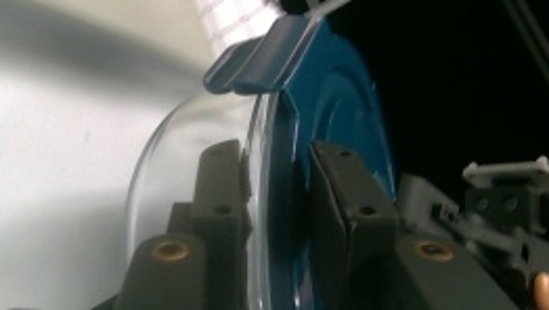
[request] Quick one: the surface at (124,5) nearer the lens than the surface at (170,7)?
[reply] yes
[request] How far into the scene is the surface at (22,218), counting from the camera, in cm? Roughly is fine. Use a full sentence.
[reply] The estimated depth of the surface at (22,218) from the camera is 17 centimeters.
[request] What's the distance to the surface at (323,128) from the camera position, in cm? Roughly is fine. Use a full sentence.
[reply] The scene depth at the surface at (323,128) is 16 centimeters.
